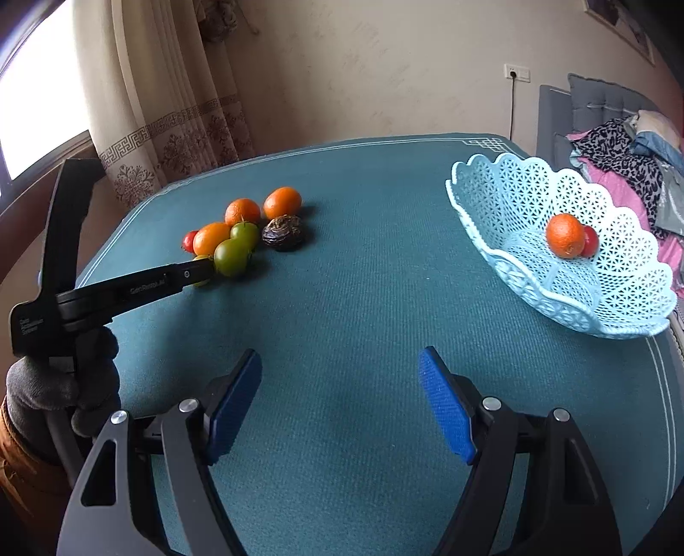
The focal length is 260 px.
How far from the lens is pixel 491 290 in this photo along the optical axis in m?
0.17

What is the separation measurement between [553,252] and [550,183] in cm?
9.0

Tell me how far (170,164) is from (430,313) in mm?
861

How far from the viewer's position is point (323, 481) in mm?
106

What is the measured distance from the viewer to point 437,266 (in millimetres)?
196

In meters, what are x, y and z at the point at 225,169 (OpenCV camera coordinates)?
(-0.240, -0.237, 0.480)

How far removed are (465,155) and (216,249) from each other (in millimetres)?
371

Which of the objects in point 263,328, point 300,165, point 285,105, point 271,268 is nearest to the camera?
point 263,328

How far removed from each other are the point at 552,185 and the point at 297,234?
10.59 inches

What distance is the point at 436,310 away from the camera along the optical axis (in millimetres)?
169

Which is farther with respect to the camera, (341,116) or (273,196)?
(341,116)

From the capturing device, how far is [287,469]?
0.368ft

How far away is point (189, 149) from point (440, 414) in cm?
91.0

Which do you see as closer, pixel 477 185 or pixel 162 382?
pixel 162 382

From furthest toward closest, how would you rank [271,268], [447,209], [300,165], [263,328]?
[300,165], [447,209], [271,268], [263,328]

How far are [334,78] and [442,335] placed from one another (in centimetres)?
138.4

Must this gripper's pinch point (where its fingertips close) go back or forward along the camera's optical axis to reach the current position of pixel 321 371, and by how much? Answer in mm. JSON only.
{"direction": "forward", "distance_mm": 23}

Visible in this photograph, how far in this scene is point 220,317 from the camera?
0.20 metres

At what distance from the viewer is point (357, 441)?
0.12m

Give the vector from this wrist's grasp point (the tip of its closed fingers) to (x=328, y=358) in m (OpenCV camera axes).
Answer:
(-0.008, 0.011, 0.028)

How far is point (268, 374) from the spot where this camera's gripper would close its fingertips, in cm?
5.8

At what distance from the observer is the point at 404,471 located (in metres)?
0.10

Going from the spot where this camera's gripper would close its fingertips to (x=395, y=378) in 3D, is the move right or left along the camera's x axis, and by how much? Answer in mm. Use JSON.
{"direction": "right", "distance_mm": 31}

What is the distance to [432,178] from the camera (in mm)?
299

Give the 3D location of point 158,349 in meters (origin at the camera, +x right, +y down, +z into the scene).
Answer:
(-0.153, 0.057, 0.179)

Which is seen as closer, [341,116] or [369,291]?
[369,291]

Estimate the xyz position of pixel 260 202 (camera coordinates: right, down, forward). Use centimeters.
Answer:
(-10.3, -10.3, 32.0)
